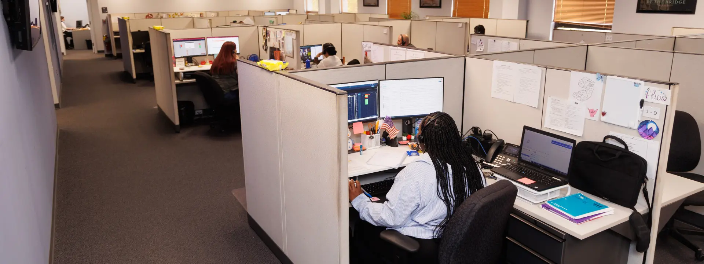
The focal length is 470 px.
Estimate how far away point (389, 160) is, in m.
2.586
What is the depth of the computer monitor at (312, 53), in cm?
588.3
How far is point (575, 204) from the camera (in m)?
2.008
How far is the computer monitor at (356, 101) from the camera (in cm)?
272.9
